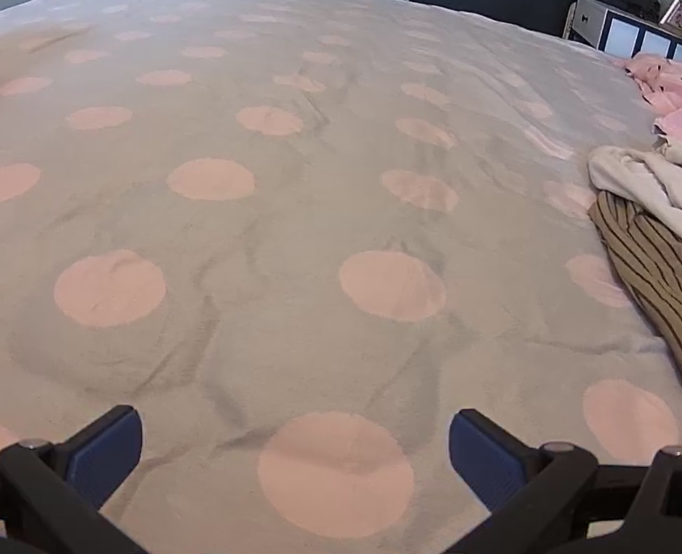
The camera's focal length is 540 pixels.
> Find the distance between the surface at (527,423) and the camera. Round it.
Approx. 28 centimetres.
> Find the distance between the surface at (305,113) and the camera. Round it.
Approx. 58 centimetres.
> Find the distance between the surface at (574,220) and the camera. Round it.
Approx. 48 centimetres.
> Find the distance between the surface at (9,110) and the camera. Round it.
Approx. 51 centimetres.
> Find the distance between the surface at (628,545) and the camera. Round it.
Approx. 6 centimetres.
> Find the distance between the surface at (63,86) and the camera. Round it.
Approx. 58 centimetres.
